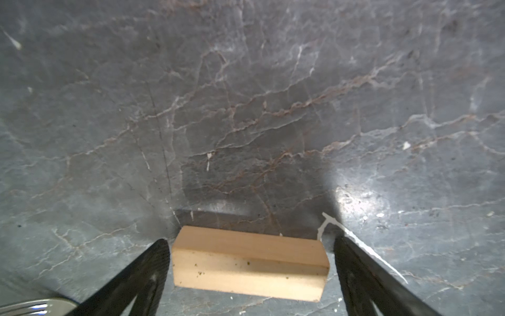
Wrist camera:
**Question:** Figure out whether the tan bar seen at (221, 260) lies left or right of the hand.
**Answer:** left

